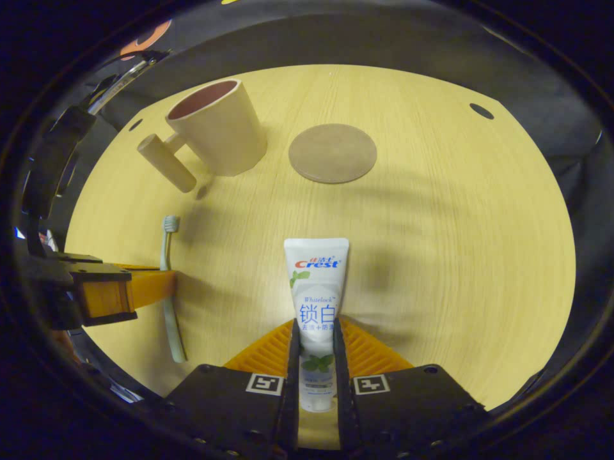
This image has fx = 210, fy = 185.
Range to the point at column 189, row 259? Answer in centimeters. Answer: Approximately 17.2 cm.
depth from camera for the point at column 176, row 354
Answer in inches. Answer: The depth is 5.5 in.
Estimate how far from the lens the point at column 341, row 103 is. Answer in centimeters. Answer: 22.6 cm or so.
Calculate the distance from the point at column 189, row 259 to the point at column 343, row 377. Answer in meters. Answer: Looks like 0.171 m.
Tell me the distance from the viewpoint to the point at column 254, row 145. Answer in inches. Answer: The depth is 6.9 in.
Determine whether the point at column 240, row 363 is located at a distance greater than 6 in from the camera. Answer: No
